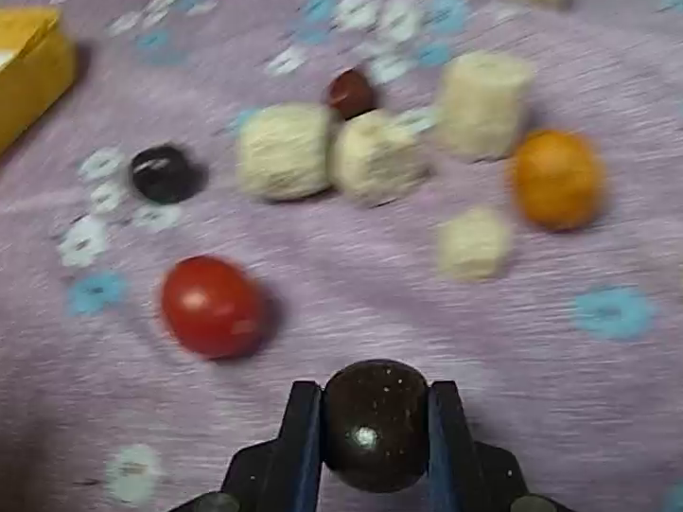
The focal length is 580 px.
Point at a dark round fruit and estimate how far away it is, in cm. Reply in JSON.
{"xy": [377, 430], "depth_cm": 10.7}
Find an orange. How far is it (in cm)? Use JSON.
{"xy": [556, 178], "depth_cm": 16.6}
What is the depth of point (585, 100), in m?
0.223
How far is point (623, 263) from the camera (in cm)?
17.1
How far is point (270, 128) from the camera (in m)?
0.192
